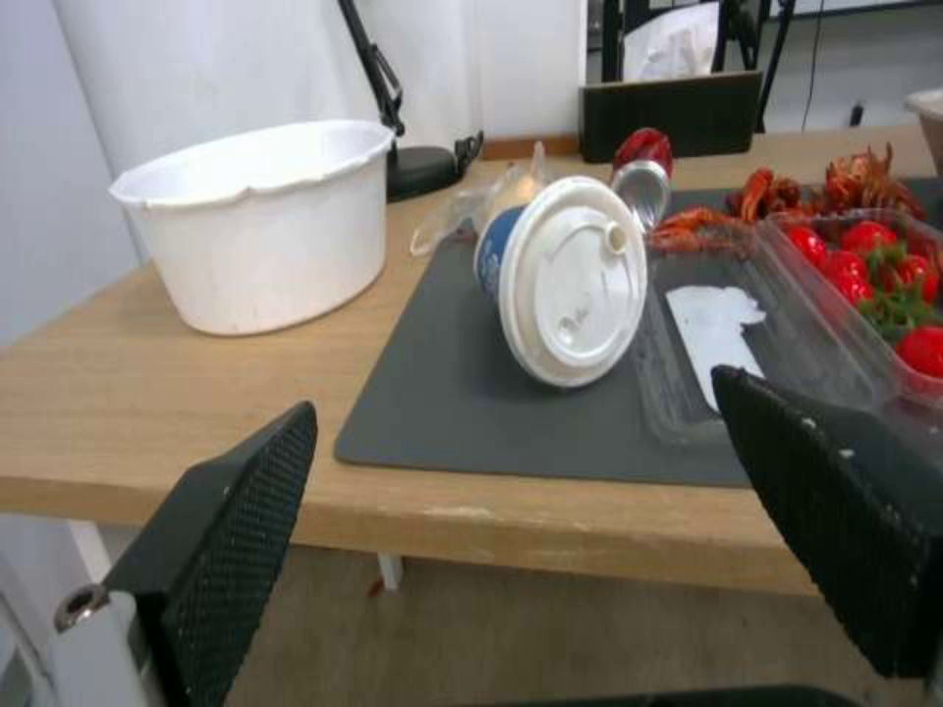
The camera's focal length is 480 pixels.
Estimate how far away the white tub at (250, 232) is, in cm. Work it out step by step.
Actual size ~ 18.5 cm
Opposite edges: (153, 257), (384, 200)
Size in the image = sqrt((384 - 153)**2 + (257 - 200)**2) = 238 px
Depth = focal length * actual size / size in the image = 480 * 18.5 / 238 = 37.3 cm
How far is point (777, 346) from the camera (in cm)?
28.3
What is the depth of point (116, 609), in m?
0.07
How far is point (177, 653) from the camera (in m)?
0.07
